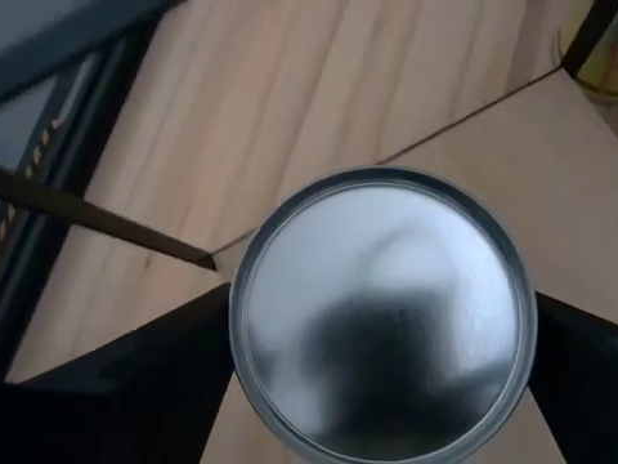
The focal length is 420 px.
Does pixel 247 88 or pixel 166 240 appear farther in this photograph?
pixel 247 88

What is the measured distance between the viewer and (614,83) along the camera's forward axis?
0.21m

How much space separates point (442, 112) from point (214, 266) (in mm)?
161

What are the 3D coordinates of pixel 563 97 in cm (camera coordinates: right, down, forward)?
(12.2, -6.4, 18.9)

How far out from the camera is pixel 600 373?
0.07 m

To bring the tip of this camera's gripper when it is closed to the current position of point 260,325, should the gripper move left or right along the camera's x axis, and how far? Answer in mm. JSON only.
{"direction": "left", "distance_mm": 30}

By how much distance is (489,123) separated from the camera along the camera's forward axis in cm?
19.5

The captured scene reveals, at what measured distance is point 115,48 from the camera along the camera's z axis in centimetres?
29.8

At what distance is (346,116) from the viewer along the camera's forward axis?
0.26 meters

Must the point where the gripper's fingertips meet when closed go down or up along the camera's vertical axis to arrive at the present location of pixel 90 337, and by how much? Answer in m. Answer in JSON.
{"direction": "down", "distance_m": 0.045}

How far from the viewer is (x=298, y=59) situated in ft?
0.92

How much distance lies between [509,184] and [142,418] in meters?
0.18

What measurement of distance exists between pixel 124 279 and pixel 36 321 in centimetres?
6.5

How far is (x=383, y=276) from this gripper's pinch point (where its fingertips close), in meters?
0.02

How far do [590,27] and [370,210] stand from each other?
0.15m

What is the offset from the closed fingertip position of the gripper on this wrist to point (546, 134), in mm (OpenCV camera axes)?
(92, -66, 79)

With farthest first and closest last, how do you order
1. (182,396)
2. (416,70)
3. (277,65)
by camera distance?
(277,65) → (416,70) → (182,396)

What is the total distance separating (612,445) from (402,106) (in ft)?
0.73

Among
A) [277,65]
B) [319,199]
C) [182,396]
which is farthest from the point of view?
[277,65]

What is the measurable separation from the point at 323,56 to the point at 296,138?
6.1 cm

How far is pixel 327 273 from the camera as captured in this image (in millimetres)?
96

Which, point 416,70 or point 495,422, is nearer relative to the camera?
point 495,422

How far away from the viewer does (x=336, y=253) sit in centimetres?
9.6

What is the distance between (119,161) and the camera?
11.61 inches

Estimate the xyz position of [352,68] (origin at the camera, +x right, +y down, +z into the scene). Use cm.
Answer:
(2.8, -10.6, 27.0)

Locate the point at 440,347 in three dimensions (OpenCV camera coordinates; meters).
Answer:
(0.029, 0.025, 0.087)

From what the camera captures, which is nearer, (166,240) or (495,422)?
(495,422)
